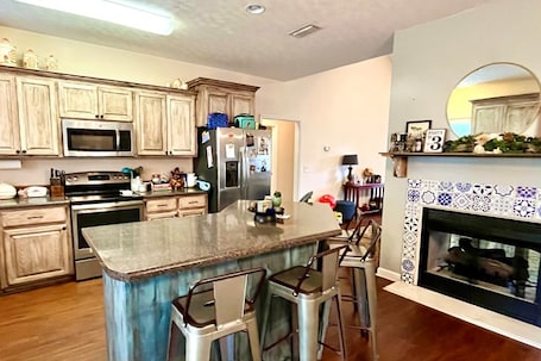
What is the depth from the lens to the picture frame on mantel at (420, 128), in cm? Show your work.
Edge pixels: (405, 128), (431, 127)
Real span across the line of sight ~ 27.3 cm
Span in the image = sqrt((431 - 405)**2 + (128 - 127)**2) = 26 px
Focal length ~ 320 px
Distance from the camera = focal length * real span / span in the image = 320 * 27.3 / 26 = 336.0 cm
